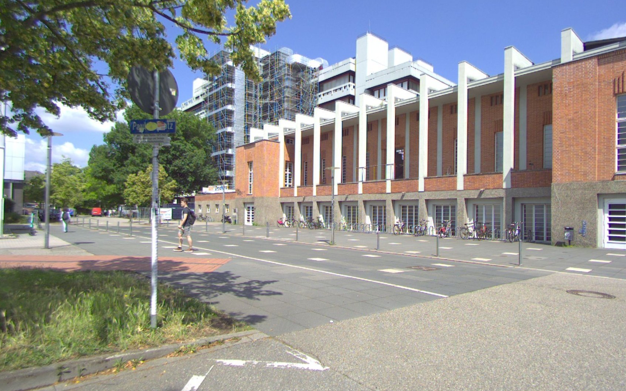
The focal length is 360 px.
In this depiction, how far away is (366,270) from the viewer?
9260 millimetres

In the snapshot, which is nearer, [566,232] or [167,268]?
[167,268]

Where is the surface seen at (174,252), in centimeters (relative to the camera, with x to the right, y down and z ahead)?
(-465, 182, 1199)

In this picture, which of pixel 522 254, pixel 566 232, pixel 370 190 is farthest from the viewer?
pixel 370 190

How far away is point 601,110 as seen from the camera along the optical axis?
17.9 m

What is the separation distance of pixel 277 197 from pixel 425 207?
58.6ft

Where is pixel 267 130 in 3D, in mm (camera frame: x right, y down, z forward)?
(-5385, -7318, 43003)

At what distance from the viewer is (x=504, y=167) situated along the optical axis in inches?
897

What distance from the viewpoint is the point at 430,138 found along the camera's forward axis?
29457mm

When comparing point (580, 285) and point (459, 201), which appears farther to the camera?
point (459, 201)

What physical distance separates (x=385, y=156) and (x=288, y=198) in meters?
13.1

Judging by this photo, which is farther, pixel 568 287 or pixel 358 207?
pixel 358 207

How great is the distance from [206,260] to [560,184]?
59.2ft

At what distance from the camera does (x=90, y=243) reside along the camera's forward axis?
1397cm

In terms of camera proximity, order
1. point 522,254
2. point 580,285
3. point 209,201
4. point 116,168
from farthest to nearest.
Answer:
point 116,168 → point 209,201 → point 522,254 → point 580,285

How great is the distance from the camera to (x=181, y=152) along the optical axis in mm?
62280

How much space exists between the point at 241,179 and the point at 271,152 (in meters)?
5.27

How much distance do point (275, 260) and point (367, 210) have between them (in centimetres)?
2158

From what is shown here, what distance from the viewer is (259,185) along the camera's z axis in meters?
39.3

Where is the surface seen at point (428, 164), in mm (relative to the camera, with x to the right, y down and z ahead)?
(9289, -2430, 29501)

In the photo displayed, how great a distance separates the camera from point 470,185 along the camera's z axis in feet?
79.7

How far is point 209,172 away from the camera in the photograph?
63870mm

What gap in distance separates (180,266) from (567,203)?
61.8ft
